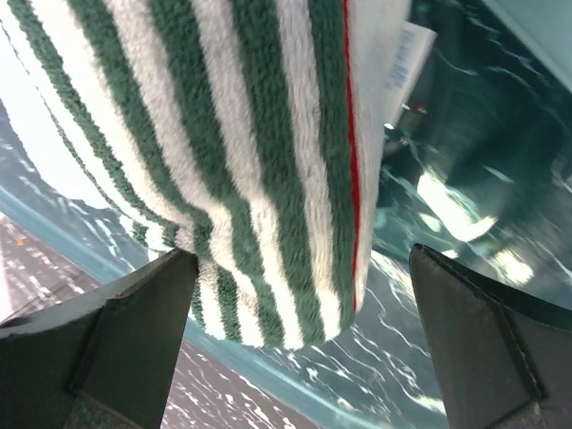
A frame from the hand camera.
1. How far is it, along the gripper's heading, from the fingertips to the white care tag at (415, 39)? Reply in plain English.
About 44 millimeters, forward only.
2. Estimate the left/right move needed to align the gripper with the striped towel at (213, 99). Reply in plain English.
My estimate is 23 millimeters to the left.
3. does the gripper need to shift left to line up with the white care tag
No.
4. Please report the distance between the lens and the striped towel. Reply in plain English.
Roughly 96 millimeters from the viewpoint.
